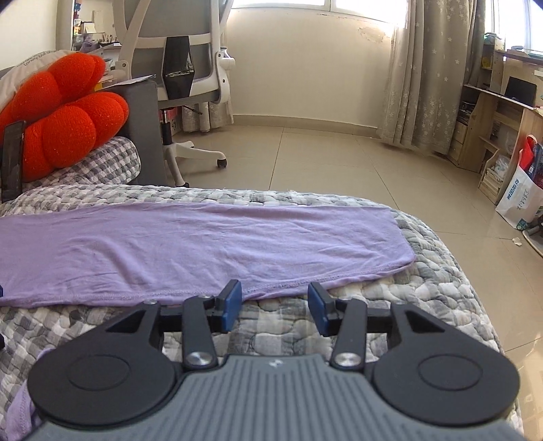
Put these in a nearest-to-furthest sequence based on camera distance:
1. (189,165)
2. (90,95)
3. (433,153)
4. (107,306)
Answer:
(107,306) → (90,95) → (189,165) → (433,153)

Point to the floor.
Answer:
(322, 159)

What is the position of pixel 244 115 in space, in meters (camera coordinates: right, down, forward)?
(-0.244, -0.912, 1.952)

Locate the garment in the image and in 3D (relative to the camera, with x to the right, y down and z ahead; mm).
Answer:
(204, 244), at (-59, 17, 210)

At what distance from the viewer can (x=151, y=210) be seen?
9.84 inches

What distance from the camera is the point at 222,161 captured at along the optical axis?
1285 millimetres

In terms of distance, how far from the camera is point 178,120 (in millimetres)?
1776

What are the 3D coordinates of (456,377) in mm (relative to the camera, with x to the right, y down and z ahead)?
(44, 36, 40)

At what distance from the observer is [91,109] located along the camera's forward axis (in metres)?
0.392

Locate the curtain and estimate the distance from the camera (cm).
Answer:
(431,75), 137.4 cm

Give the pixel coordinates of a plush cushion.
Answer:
[64, 119]

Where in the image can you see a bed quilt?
(438, 271)

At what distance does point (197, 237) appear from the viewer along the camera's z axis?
21.7cm

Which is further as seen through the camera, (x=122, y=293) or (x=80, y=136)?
(x=80, y=136)

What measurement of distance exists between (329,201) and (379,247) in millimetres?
87

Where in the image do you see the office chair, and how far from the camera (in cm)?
[190, 51], 76.7 cm

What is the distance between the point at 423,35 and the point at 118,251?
2150 millimetres

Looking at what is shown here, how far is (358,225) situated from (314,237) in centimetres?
5.1

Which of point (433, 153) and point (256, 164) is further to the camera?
point (433, 153)

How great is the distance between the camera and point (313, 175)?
1.280 meters

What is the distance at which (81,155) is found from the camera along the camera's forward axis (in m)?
0.395

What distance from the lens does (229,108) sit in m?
1.799

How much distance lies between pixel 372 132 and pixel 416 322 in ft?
7.080
